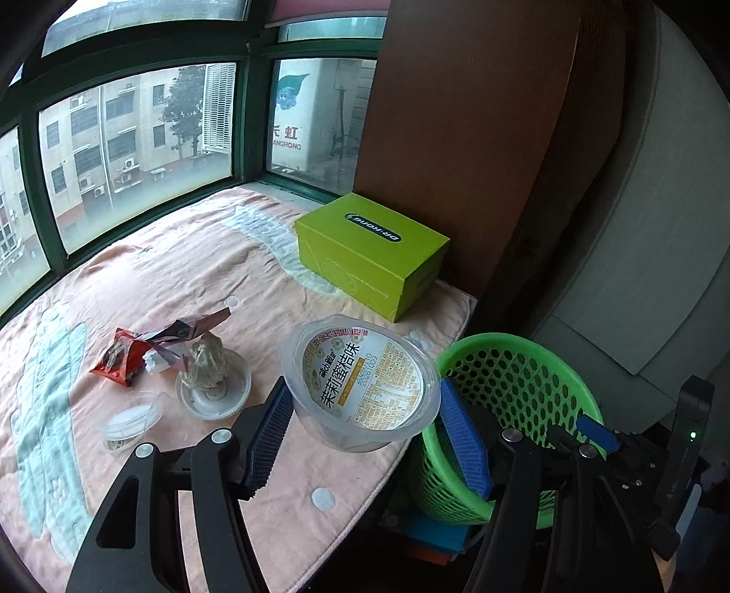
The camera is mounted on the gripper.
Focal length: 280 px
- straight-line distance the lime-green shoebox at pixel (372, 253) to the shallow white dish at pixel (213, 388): 27cm
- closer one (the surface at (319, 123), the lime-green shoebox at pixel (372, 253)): The lime-green shoebox at pixel (372, 253)
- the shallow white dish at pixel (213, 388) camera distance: 28cm
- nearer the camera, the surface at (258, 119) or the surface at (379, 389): The surface at (379, 389)
